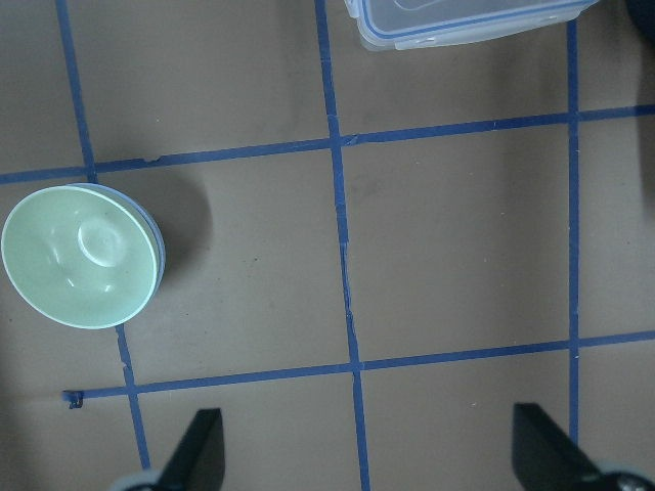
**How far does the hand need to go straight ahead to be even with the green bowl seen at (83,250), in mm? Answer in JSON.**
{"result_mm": 314}

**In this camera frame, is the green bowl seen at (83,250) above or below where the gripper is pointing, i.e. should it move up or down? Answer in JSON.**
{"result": "up"}

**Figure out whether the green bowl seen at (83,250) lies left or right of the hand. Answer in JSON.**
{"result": "left"}

